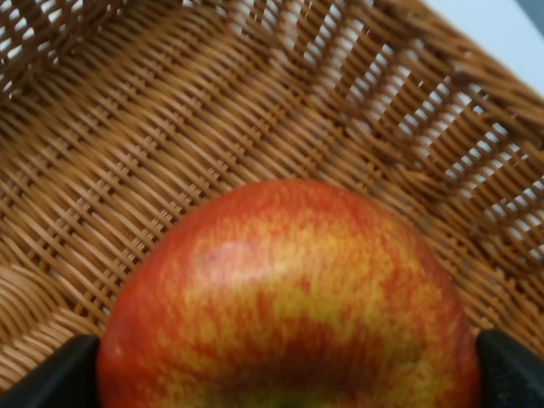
From the lens, the spot at pixel column 342, row 119 is about 23.4 centimetres away.
The 3D distance between the spot at pixel column 342, row 119 and the apple at pixel column 292, row 296 comes to 15.0 centimetres.
From where the picture was taken, the apple at pixel column 292, row 296 is about 9.5 centimetres away.
From where the picture was taken, the spot at pixel column 149, row 390 is about 9.9 centimetres away.
Looking through the camera, the spot at pixel column 331, row 99 is about 23.1 centimetres away.
Given the spot at pixel column 90, row 203 and the spot at pixel column 292, row 384, the farther one from the lens is the spot at pixel column 90, row 203.
